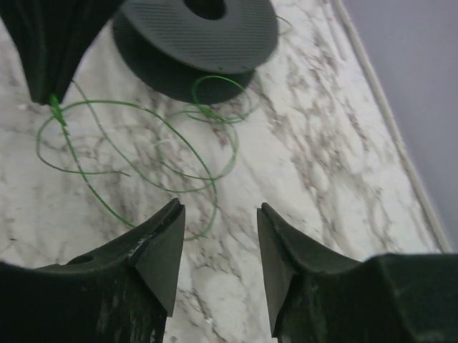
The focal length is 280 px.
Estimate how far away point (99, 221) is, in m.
0.27
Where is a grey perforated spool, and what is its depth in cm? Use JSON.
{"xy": [169, 42], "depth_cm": 28.4}
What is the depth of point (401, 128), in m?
0.51
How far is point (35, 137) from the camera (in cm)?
26.8
